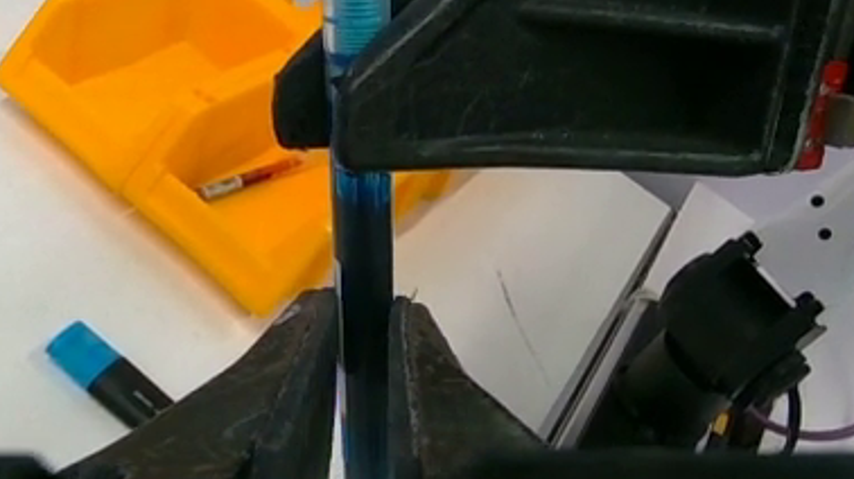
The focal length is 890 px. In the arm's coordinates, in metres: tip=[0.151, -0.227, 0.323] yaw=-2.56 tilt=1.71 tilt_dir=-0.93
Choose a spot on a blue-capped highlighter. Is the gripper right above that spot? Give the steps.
Blue-capped highlighter: at (86, 358)
Going straight down, the gripper lands at: (359, 317)
Gap right in the picture ≈ -0.056 m
Gap up in the picture ≈ 0.195 m, ignoring height (the point only appears below the landing spot because of the viewpoint)
Picture right, in the arm's axes = (cos(yaw), sin(yaw)) = (cos(-2.56), sin(-2.56)) = (-0.836, -0.549)
Picture up, in the arm's axes = (-sin(yaw), cos(yaw)) = (0.549, -0.836)
Move = gap right × picture right + gap up × picture up = -0.056 × (-0.836, -0.549) + 0.195 × (0.549, -0.836) = (0.154, -0.132) m
Target = tip + move = (0.151, -0.227) + (0.154, -0.132) = (0.305, -0.359) m
Distance to move = √(0.154² + (-0.132)²) = 0.203 m
Lined up (within 0.02 m)? 0.203 ≥ 0.02, so no
